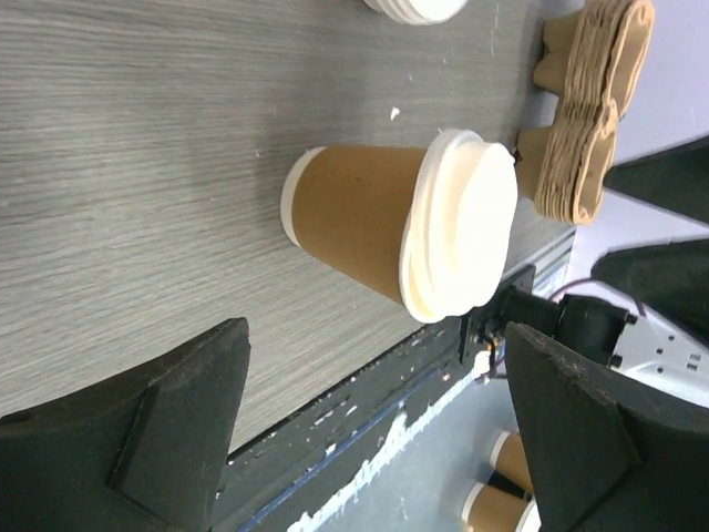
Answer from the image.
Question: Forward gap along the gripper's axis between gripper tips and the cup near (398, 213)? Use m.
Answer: Approximately 0.069 m.

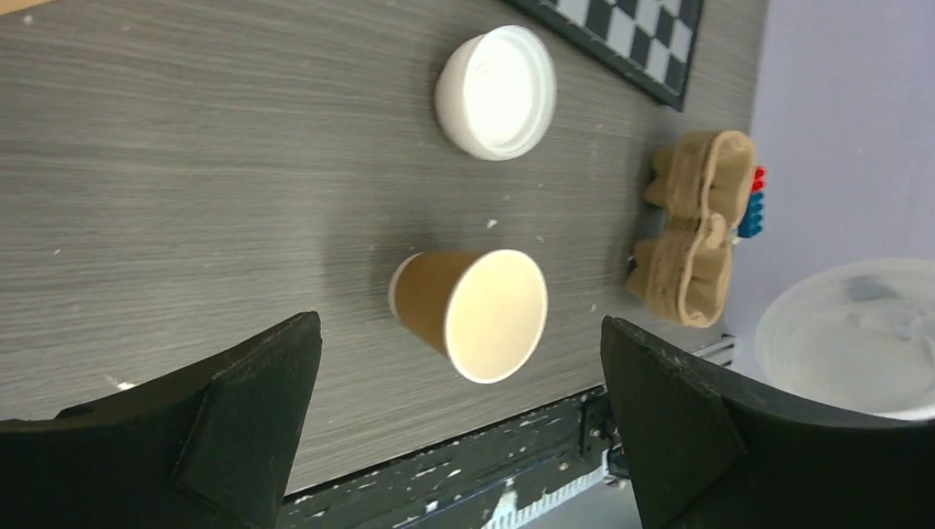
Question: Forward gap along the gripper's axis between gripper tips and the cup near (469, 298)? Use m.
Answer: Approximately 0.089 m.

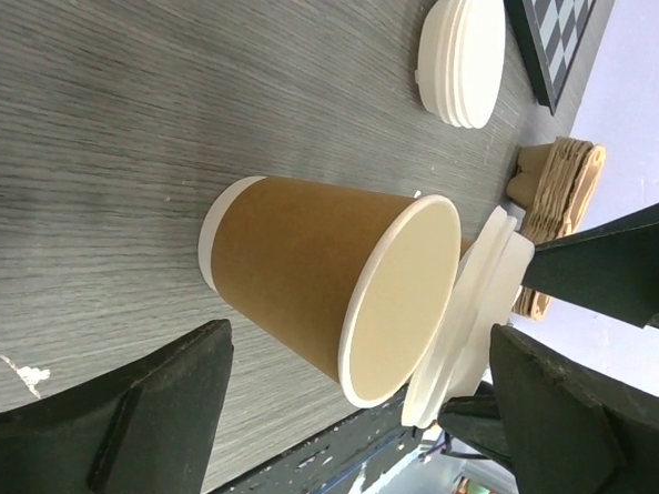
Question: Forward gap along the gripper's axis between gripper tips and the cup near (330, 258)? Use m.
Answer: Approximately 0.026 m.

